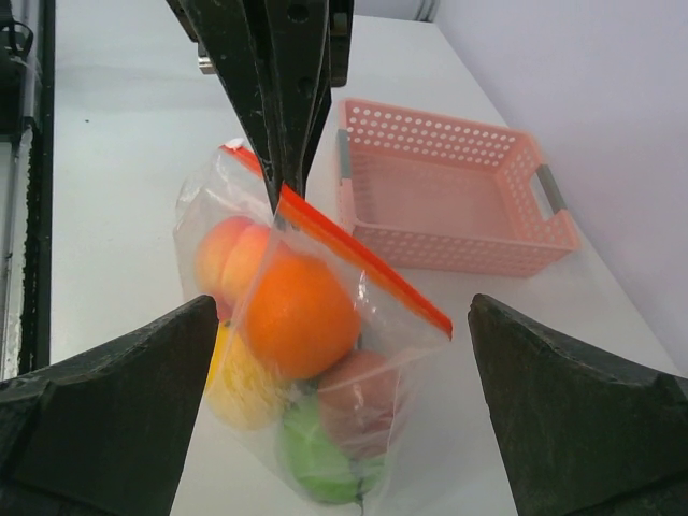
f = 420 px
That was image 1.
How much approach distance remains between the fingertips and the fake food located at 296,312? 0.022 metres
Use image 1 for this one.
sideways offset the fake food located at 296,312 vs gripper 0.022 metres to the left
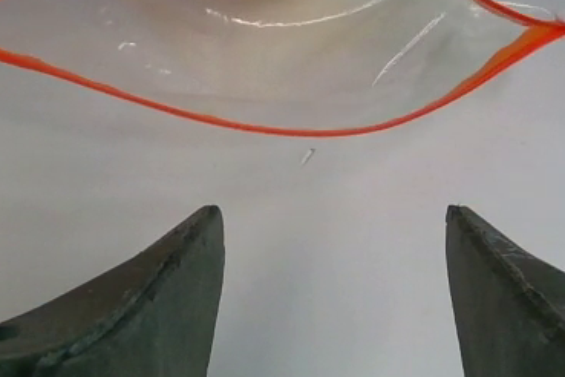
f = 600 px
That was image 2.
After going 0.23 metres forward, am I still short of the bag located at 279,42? no
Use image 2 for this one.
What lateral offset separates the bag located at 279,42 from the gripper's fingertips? 0.029 metres to the left
